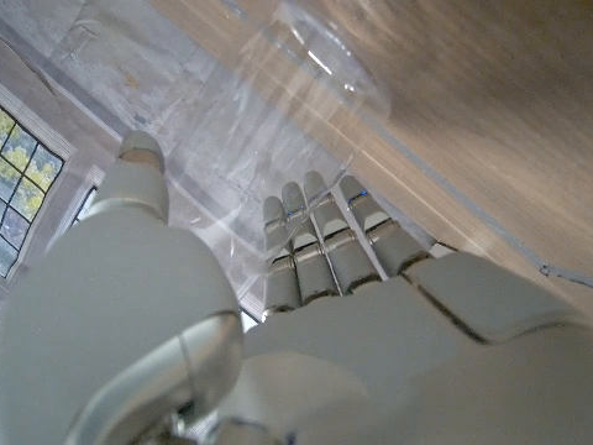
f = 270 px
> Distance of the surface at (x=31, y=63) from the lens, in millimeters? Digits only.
465
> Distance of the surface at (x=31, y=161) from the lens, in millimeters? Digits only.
481
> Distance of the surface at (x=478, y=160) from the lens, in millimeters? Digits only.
162
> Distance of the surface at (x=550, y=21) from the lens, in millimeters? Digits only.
76
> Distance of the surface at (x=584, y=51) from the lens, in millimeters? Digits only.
77
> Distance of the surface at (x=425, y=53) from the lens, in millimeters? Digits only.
118
